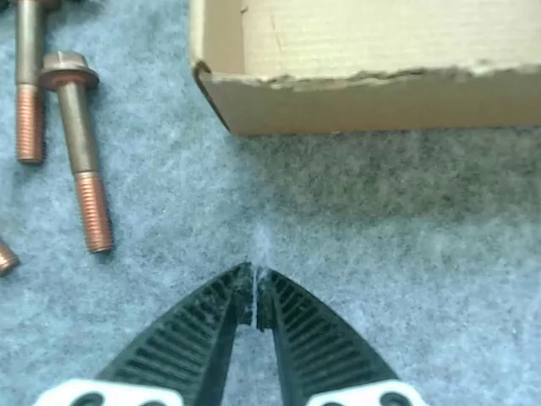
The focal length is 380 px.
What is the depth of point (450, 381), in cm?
12.7
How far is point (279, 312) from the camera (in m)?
0.106
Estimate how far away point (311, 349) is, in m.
0.091
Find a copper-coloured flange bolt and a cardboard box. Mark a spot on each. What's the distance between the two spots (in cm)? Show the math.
Copper-coloured flange bolt: at (66, 75), depth ≈ 13.8 cm
Cardboard box: at (281, 65), depth ≈ 14.6 cm
Difference in the image plane ≈ 7.8 cm
Depth difference = 14.6 - 13.8 = 0.8 cm
Straight-line distance = √(difference in the image plane² + depth difference²) = √(7.8² + 0.8²) = 7.8 cm
